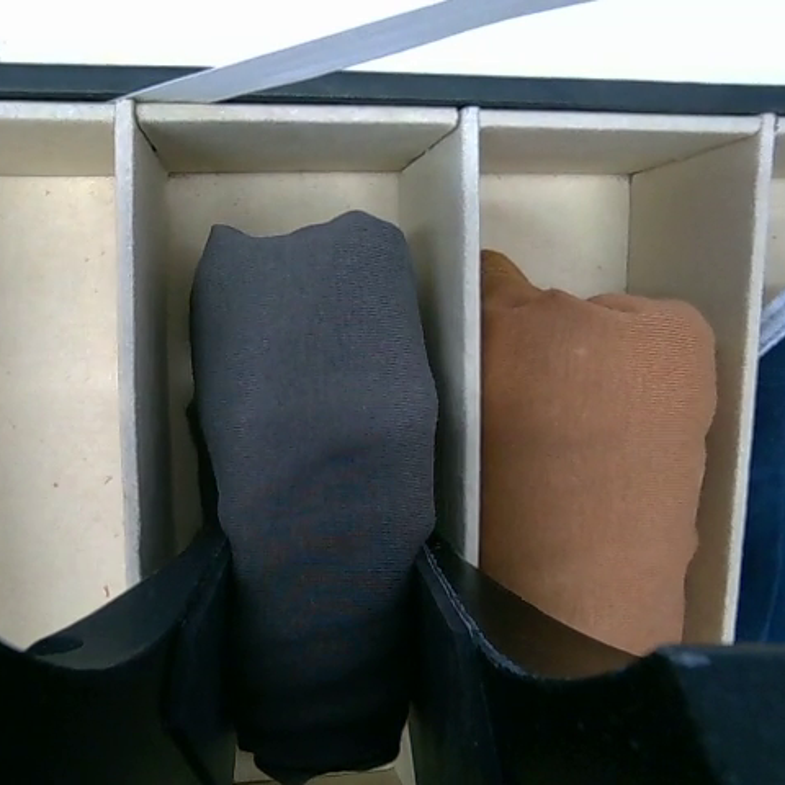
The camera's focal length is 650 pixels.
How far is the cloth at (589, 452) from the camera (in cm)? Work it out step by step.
Physical size ~ 4.2 cm
Edge pixels: (481, 452), (704, 452)
Size in pixels = 704 - 481 = 223 px
Depth = focal length * physical size / size in pixels = 650 * 4.2 / 223 = 12.2 cm
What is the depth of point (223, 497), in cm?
11.2
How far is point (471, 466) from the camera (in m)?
0.119
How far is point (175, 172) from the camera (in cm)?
14.4
